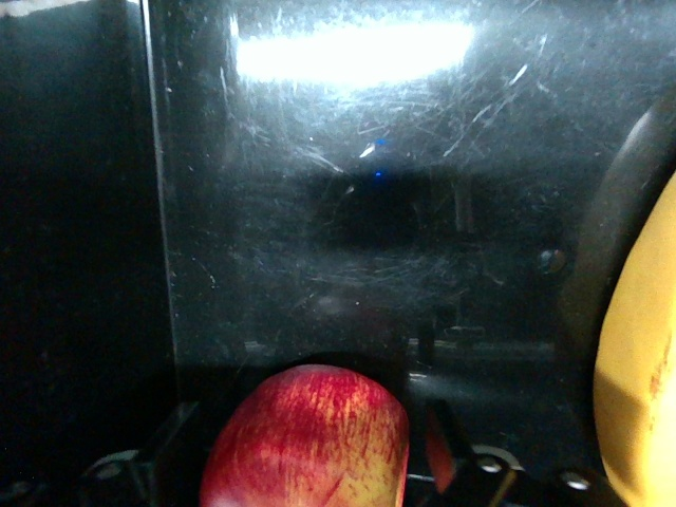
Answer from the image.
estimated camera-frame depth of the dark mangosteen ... not found
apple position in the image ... x=308, y=435
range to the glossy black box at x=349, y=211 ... 6.0 inches
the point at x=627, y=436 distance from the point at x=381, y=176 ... 4.7 inches
